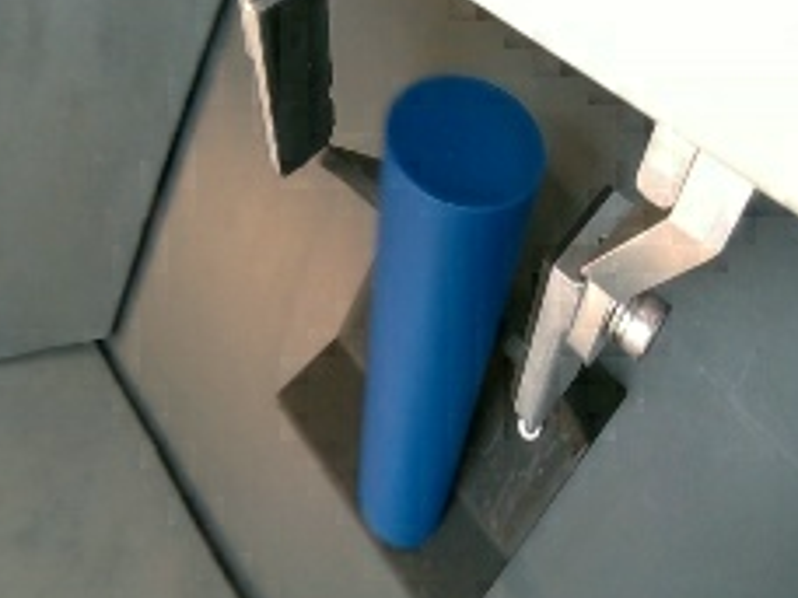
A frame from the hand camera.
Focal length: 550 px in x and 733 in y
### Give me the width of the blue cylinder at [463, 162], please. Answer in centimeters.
About 3.6 centimeters, judging by the image.

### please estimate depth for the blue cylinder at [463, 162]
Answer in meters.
Maybe 0.130 meters.

